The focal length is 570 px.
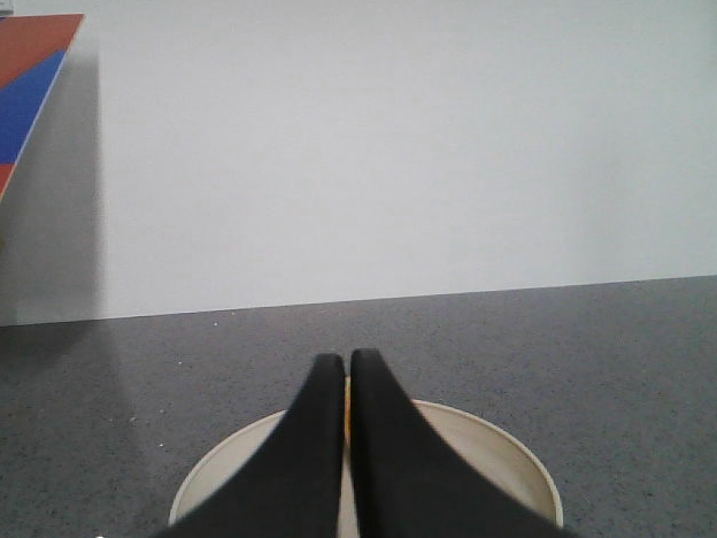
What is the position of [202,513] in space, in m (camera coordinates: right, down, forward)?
(-0.017, 0.027, 0.063)

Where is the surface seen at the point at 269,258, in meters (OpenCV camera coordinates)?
(-0.108, -0.013, 0.691)

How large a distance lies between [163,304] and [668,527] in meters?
0.560

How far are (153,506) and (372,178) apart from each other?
44.5 cm

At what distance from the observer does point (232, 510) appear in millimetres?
63

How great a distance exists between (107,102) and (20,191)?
0.145 meters

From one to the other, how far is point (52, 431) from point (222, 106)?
0.382m

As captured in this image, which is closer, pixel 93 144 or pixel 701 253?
pixel 93 144

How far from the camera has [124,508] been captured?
32.9 centimetres

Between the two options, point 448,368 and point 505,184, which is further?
point 505,184

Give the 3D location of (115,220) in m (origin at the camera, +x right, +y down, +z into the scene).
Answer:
(-0.285, -0.057, 0.661)

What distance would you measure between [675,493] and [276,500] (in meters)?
0.347

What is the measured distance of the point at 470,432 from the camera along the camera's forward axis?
0.361m

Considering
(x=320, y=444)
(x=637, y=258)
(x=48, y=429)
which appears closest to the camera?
(x=320, y=444)

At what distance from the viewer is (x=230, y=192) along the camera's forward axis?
0.666 m

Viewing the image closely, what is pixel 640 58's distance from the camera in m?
0.663

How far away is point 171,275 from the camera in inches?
26.97

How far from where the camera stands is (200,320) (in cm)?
62.4

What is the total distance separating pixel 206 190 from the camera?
663mm

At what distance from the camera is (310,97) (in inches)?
25.33

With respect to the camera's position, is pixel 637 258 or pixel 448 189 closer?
pixel 448 189

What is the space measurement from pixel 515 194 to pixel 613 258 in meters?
0.154

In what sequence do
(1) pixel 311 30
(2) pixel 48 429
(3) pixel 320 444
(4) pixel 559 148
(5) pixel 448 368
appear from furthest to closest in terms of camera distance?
1. (4) pixel 559 148
2. (1) pixel 311 30
3. (5) pixel 448 368
4. (2) pixel 48 429
5. (3) pixel 320 444
